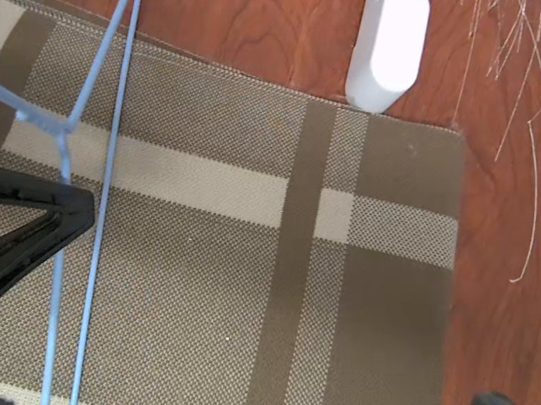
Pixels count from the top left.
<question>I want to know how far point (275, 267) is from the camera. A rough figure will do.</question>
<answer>31 cm</answer>
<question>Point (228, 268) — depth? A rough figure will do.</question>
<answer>30 cm</answer>
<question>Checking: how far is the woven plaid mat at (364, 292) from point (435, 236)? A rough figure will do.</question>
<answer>6 cm</answer>
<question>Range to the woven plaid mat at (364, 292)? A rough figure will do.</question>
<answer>32 cm</answer>
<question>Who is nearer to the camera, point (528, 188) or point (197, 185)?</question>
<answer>point (197, 185)</answer>
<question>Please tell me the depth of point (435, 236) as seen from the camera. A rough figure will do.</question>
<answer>34 cm</answer>
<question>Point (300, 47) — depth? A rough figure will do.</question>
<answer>34 cm</answer>
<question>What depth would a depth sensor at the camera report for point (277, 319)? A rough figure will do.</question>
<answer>30 cm</answer>
